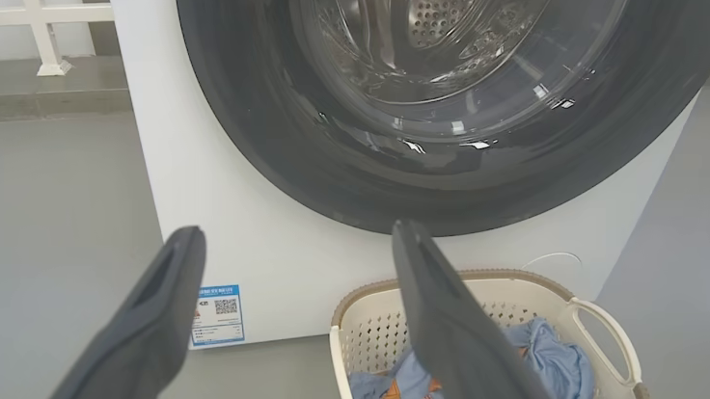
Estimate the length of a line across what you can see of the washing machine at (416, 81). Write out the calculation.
Real span ≈ 50.0 cm
Edge pixels: (128, 81), (704, 81)
Apparent span = 704 − 128 = 576 px
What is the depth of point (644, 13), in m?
0.402
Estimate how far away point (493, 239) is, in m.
0.559
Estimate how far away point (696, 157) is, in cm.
102.5
